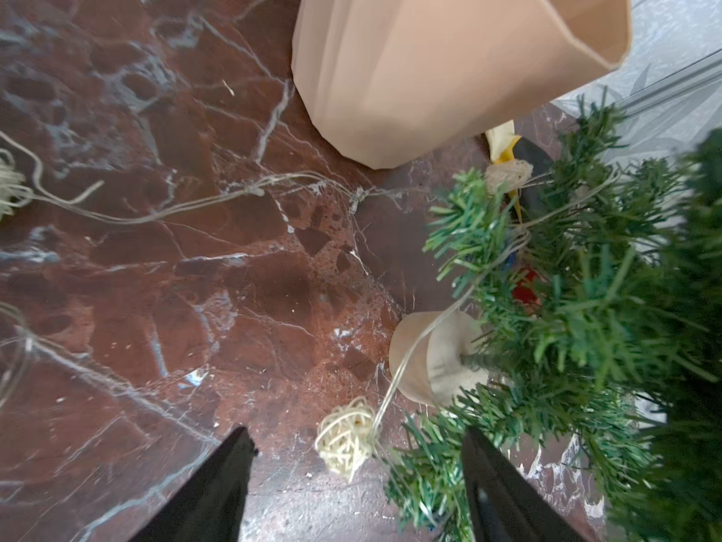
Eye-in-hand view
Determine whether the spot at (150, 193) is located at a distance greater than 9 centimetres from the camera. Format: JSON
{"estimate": true}
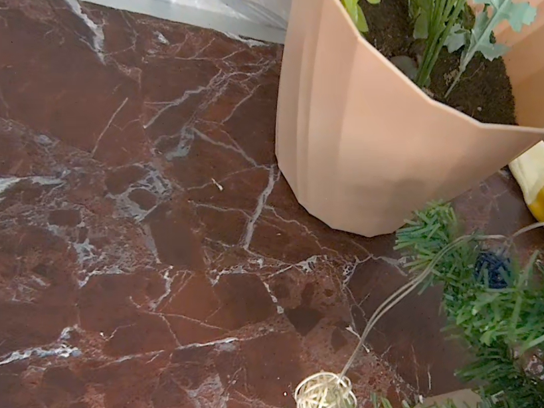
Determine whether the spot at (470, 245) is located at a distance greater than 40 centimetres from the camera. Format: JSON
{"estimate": false}
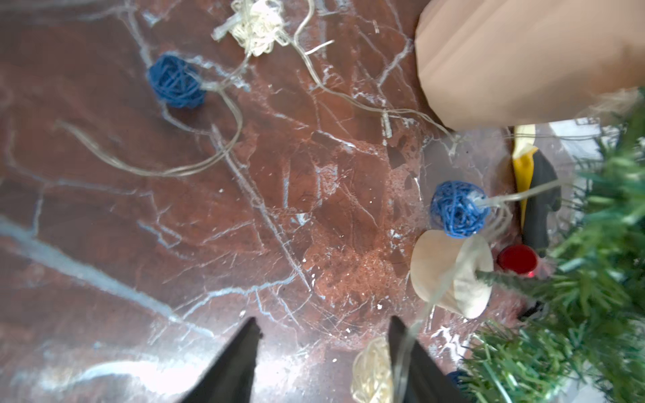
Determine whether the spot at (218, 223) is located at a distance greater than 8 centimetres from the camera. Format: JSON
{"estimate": true}
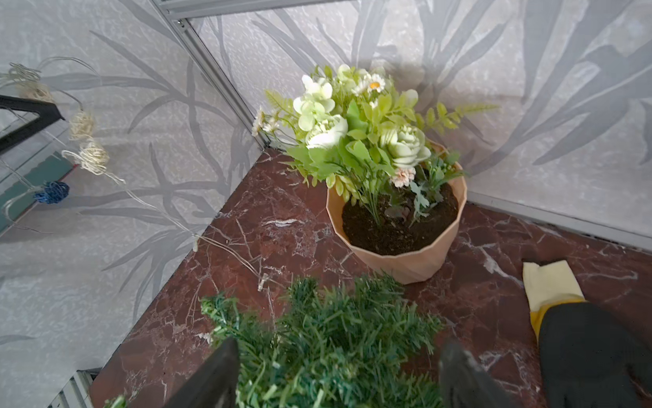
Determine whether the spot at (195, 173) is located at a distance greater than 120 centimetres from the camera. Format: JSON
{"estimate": false}
